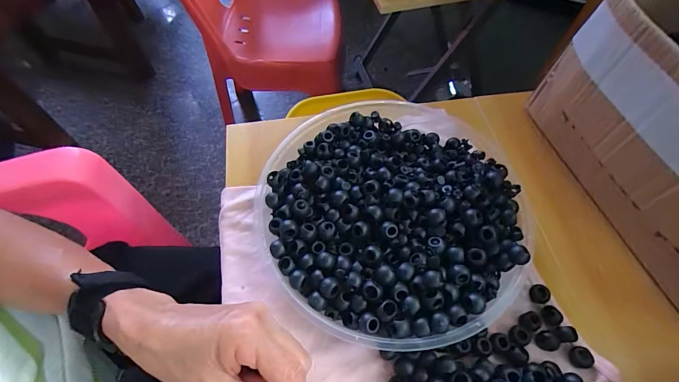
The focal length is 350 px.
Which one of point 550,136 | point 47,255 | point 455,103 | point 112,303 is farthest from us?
point 455,103

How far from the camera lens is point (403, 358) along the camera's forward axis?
0.869 feet

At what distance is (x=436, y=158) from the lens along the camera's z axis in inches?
13.39

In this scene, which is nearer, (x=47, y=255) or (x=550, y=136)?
(x=47, y=255)

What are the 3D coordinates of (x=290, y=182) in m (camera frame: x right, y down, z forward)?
(-0.046, -0.008, 0.324)

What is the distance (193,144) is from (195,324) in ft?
2.934

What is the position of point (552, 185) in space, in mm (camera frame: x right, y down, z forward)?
(240, -6, 389)

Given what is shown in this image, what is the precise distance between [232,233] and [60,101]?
1097 millimetres

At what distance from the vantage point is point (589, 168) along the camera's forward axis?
0.339m

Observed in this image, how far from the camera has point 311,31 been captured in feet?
2.775

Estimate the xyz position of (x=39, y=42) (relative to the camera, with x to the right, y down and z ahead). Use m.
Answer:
(-0.938, -0.465, 1.079)

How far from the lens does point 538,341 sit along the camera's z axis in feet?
0.900

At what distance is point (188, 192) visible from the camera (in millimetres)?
938

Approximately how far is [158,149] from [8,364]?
2.704 feet

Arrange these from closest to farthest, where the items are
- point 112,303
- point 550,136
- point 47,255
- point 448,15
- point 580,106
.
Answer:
point 112,303 → point 47,255 → point 580,106 → point 550,136 → point 448,15

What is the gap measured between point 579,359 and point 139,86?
1.243 meters

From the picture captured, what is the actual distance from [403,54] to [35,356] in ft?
3.727

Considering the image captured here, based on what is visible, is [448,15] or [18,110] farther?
[448,15]

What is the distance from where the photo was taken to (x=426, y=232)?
0.292 meters

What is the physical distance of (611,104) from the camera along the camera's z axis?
29.2cm

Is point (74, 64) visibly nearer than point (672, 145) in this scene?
No

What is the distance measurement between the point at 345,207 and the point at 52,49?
129.0 centimetres

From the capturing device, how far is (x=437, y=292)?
0.839ft
